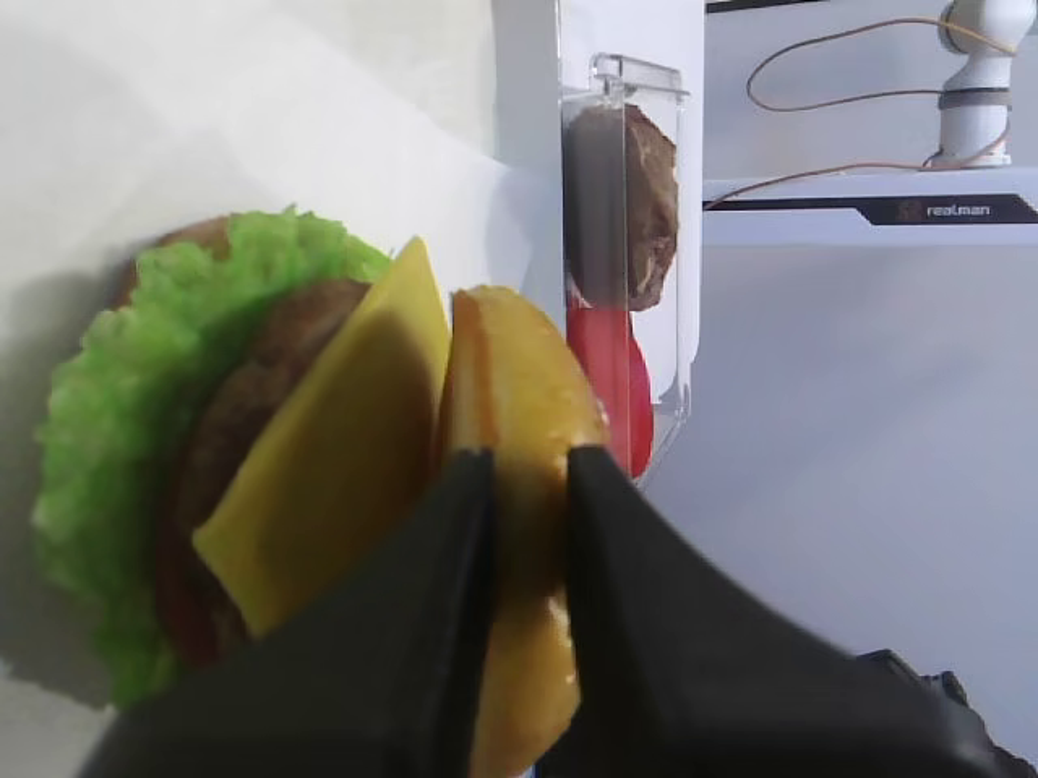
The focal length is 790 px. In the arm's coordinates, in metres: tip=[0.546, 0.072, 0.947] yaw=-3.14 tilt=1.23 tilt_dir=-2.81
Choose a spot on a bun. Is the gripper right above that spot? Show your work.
Bun: pixel (519, 381)
Going straight down, the gripper lands at: (315, 513)
Gap right in the image ≈ 0.005 m
Gap up in the image ≈ 0.023 m
Image right, in the arm's axes = (cos(yaw), sin(yaw)) = (cos(-3.14), sin(-3.14)) = (-1.000, -0.002)
Image up, in the arm's axes = (-sin(yaw), cos(yaw)) = (0.002, -1.000)
Move = gap right × image right + gap up × image up = 0.005 × (-1.000, -0.002) + 0.023 × (0.002, -1.000) = (-0.005, -0.023) m
New position = tip + move = (0.546, 0.072) + (-0.005, -0.023) = (0.541, 0.049) m
Distance to move = √((-0.005)² + (-0.023)²) = 0.024 m
Lined up (within 0.02 m)? 0.024 ≥ 0.02, so no
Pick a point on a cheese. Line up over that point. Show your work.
Cheese: pixel (331, 470)
Going straight down, the gripper lands at: (315, 513)
Gap right in the image ≈ 0.003 m
Gap up in the image ≈ 0.007 m
Image right, in the arm's axes = (cos(yaw), sin(yaw)) = (cos(-3.14), sin(-3.14)) = (-1.000, -0.002)
Image up, in the arm's axes = (-sin(yaw), cos(yaw)) = (0.002, -1.000)
Move = gap right × image right + gap up × image up = 0.003 × (-1.000, -0.002) + 0.007 × (0.002, -1.000) = (-0.003, -0.007) m
New position = tip + move = (0.546, 0.072) + (-0.003, -0.007) = (0.543, 0.065) m
Distance to move = √((-0.003)² + (-0.007)²) = 0.008 m
Already lined up (within 0.02 m)? 0.008 < 0.02, so yes
